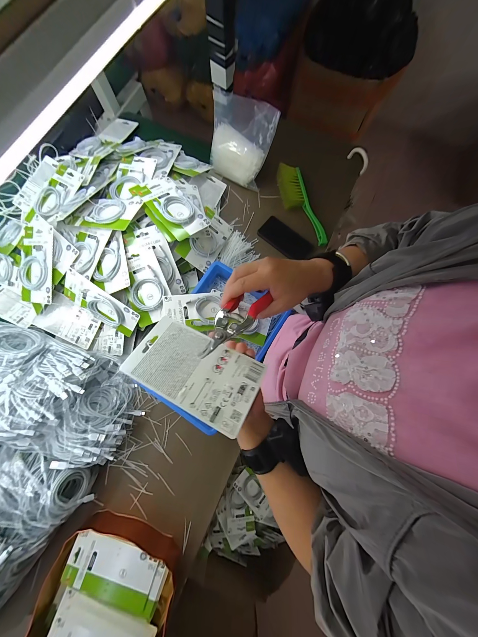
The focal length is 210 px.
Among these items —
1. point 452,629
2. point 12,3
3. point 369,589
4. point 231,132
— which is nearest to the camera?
point 452,629

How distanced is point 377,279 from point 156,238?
0.49m

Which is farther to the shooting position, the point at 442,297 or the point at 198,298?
the point at 198,298

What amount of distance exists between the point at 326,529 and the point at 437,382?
0.21 metres

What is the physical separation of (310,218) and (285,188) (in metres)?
0.12

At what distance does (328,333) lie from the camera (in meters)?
0.27

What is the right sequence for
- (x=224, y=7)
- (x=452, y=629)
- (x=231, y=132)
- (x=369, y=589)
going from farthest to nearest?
(x=231, y=132)
(x=224, y=7)
(x=369, y=589)
(x=452, y=629)

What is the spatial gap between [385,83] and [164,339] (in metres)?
1.76

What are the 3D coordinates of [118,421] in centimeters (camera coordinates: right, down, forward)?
(-29.1, 24.7, 50.8)

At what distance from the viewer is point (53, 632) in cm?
40.6

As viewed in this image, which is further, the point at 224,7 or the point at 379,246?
the point at 224,7

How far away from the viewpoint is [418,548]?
144mm

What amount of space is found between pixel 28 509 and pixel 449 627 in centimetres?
65.2

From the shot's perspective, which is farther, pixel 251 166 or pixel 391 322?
pixel 251 166

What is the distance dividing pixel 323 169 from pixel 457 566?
979 millimetres

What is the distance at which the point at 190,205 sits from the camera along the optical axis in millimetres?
535

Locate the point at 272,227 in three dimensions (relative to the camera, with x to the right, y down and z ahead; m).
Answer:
(0.104, -0.283, 0.657)

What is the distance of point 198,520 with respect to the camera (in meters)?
0.50

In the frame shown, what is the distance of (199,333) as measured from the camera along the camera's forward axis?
0.32 m

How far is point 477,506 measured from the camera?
12.9 cm

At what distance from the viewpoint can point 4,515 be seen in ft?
1.39

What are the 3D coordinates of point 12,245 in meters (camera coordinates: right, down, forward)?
(-0.617, -0.198, 0.575)

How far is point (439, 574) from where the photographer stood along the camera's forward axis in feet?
0.44
